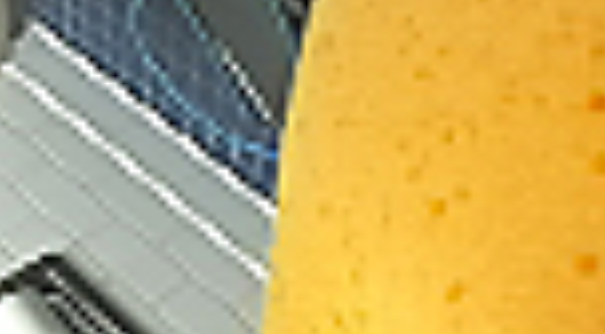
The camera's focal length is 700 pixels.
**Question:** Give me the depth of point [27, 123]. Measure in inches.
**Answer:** It's 48.8 in away.

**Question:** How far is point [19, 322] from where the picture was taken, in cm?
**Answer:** Roughly 98.2 cm.

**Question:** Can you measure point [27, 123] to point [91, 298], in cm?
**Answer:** It comes to 36.1 cm.

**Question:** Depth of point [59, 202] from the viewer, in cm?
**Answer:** That's 114.4 cm.

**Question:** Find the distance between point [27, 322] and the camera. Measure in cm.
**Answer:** About 98.3 cm from the camera.

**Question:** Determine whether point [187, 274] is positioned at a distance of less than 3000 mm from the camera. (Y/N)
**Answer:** Y

